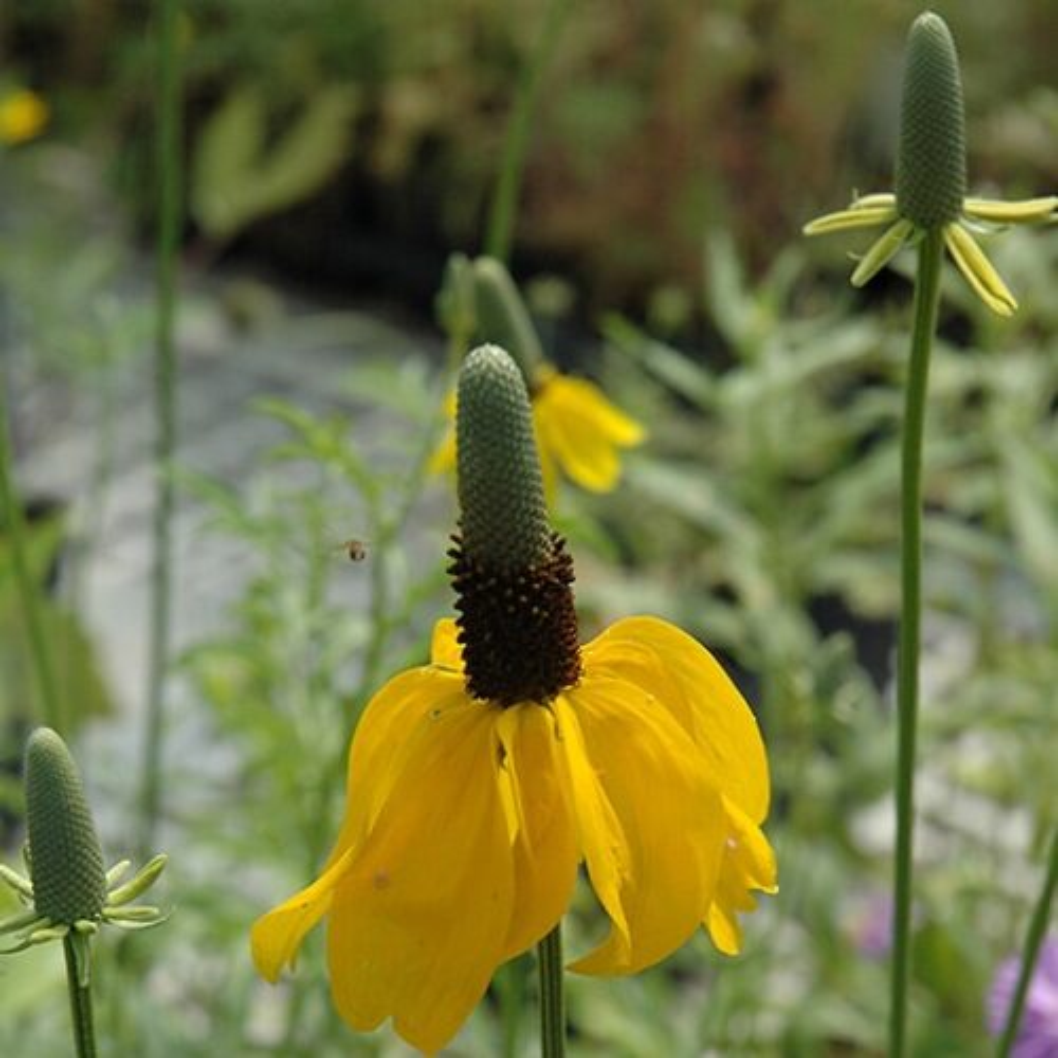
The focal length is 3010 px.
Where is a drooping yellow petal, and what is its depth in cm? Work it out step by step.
Location: (640, 822)
Endpoints: (618, 680), (663, 957)
Size in pixels = √((663 - 618)² + (957 - 680)²) = 281 px
Real size ≈ 2.0 cm
Distance = focal length × real size / size in pixels = 3010 × 2.0 / 281 = 21.4 cm
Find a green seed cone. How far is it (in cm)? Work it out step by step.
Location: (498, 464)
Endpoints: (485, 345), (511, 568)
Size in pixels = √((511 - 485)² + (568 - 345)²) = 225 px
Real size ≈ 1.6 cm
Distance = focal length × real size / size in pixels = 3010 × 1.6 / 225 = 21.4 cm
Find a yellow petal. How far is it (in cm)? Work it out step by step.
Location: (360, 803)
Endpoints: (263, 976), (430, 669)
Size in pixels = √((430 - 263)² + (976 - 669)²) = 349 px
Real size ≈ 2.6 cm
Distance = focal length × real size / size in pixels = 3010 × 2.6 / 349 = 22.4 cm
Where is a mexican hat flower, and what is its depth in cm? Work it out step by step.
Location: (525, 773)
Endpoints: (436, 1046), (519, 373)
Size in pixels = √((519 - 436)² + (1046 - 373)²) = 678 px
Real size ≈ 4.8 cm
Distance = focal length × real size / size in pixels = 3010 × 4.8 / 678 = 21.3 cm
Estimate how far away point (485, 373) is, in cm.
21.2
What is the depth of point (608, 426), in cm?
37.6
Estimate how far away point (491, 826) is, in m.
0.213
